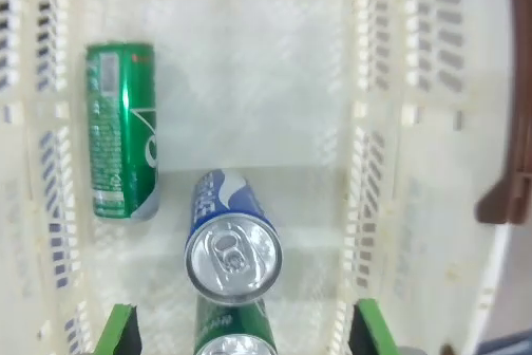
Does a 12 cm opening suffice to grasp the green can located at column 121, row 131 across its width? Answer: yep
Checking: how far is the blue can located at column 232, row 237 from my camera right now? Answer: 19.1 cm.
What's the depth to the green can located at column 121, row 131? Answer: It's 25.3 cm away.
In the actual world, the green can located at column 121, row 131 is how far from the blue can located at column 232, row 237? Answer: I'd say 11.7 cm.
